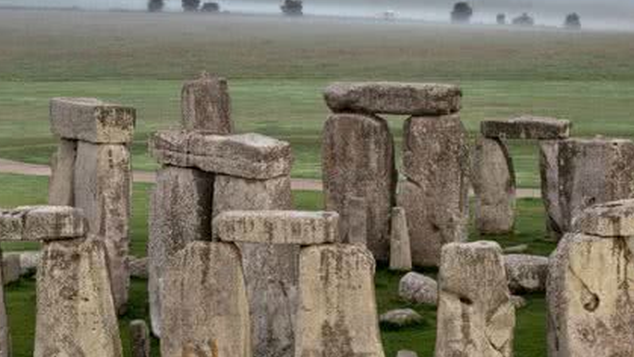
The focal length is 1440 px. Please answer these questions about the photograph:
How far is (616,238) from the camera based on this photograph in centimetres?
1409

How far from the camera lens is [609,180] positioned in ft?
71.5

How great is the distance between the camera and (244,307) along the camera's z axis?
1401 cm

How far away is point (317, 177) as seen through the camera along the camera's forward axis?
3261 centimetres

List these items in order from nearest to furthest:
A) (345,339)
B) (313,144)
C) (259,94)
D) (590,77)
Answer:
(345,339) < (313,144) < (259,94) < (590,77)

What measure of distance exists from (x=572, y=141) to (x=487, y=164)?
2.89 metres

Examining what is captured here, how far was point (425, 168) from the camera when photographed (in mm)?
22596

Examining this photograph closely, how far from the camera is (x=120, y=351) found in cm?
1446

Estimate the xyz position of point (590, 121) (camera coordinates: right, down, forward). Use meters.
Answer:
(8.84, -1.83, 46.71)

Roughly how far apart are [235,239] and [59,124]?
6824mm

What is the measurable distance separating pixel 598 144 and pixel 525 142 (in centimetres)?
1787

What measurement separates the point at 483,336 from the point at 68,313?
4.08 metres

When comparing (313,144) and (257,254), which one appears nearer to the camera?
(257,254)

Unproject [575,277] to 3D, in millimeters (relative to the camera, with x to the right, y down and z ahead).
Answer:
(2507, 961, 13972)

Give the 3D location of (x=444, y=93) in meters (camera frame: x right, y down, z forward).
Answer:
(1.94, -1.31, 22.12)

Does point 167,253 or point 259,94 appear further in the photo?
point 259,94

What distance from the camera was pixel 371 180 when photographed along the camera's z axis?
22.4 meters

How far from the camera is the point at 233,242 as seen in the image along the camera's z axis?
14046mm

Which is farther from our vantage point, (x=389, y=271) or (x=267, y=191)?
(x=389, y=271)

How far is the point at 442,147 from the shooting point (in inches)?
884

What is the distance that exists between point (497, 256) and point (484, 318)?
0.61 meters

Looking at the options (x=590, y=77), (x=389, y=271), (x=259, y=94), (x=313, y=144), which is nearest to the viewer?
(x=389, y=271)

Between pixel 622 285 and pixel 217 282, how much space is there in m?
3.94
